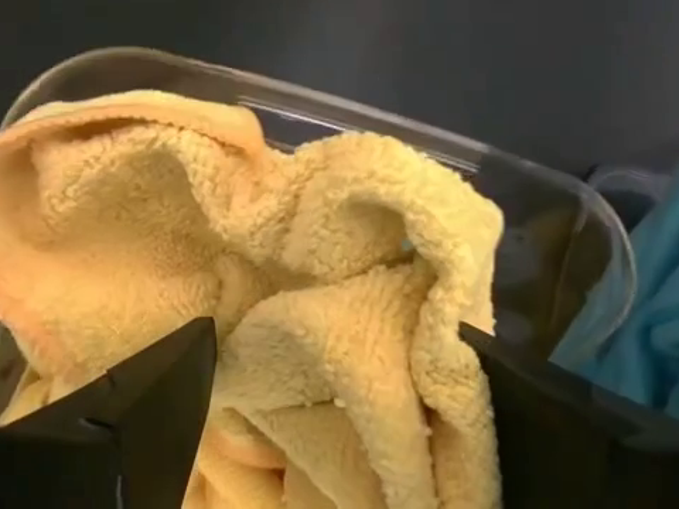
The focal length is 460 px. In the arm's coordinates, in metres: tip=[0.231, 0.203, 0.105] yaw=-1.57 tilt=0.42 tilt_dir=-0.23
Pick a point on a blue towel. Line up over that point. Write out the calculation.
Blue towel: at (666, 361)
Going straight down, the gripper lands at: (335, 335)
Error right in the picture ≈ 0.139 m
Error up in the picture ≈ -0.018 m
Picture right, in the arm's axes = (cos(yaw), sin(yaw)) = (cos(-1.57), sin(-1.57)) = (0.001, -1.000)
Picture up, in the arm's axes = (-sin(yaw), cos(yaw)) = (1.000, 0.001)
Move = error right * picture right + error up * picture up = 0.139 * (0.001, -1.000) + (-0.018) * (1.000, 0.001) = (-0.018, -0.139) m
New position = tip + move = (0.231, 0.203) + (-0.018, -0.139) = (0.213, 0.064) m
Distance to move = sqrt((-0.018)^2 + (-0.139)^2) = 0.140 m
Lined up before the move (within 0.02 m)? 0.140 >= 0.02, so no
